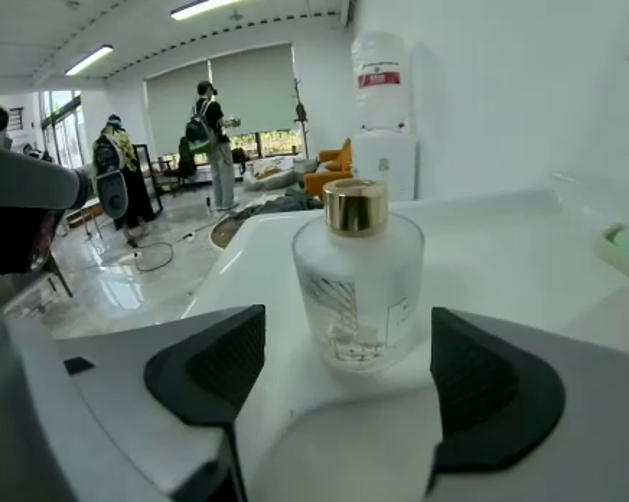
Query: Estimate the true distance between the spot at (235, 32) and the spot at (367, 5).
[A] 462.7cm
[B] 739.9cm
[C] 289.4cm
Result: C
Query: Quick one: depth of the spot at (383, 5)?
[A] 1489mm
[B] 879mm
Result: B
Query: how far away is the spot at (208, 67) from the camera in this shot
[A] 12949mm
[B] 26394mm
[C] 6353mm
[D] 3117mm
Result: D
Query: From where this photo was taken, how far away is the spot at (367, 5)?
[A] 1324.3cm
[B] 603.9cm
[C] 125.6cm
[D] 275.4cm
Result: C
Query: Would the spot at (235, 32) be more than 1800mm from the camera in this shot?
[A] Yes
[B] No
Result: A
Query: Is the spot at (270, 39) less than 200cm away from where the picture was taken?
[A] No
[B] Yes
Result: A
